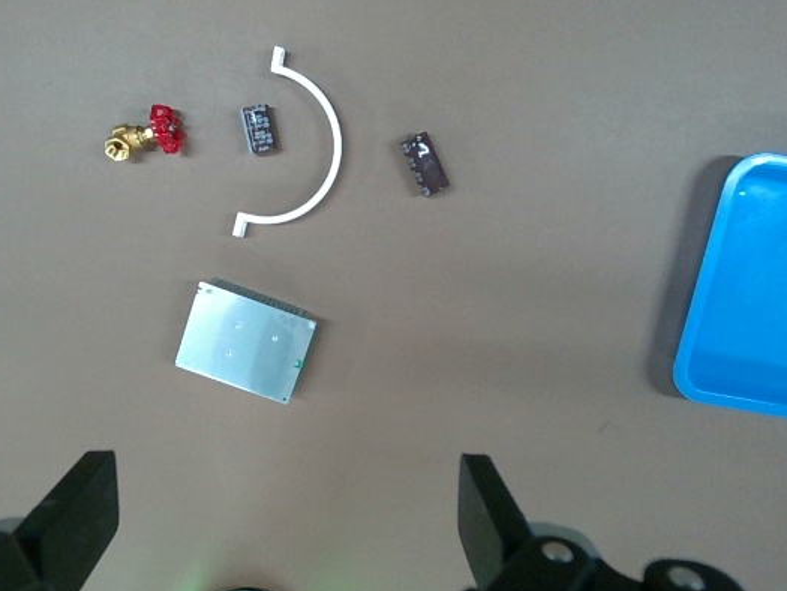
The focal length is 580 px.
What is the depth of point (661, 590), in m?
0.093
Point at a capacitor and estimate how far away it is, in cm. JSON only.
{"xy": [261, 134], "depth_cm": 59.3}
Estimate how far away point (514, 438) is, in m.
0.658
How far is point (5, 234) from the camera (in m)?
0.650
